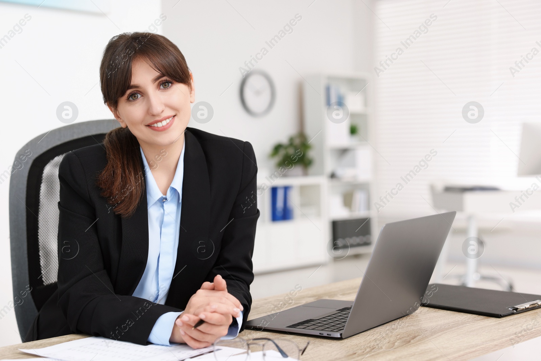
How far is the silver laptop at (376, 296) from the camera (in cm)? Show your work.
Endpoints: (285, 331), (456, 212)
True size ≈ 39.4 cm
Apparent size = sqrt((456 - 285)^2 + (331 - 212)^2) = 208 px
Focal length ≈ 1190 px
Distance = focal length * true size / apparent size = 1190 * 39.4 / 208 = 225.4 cm
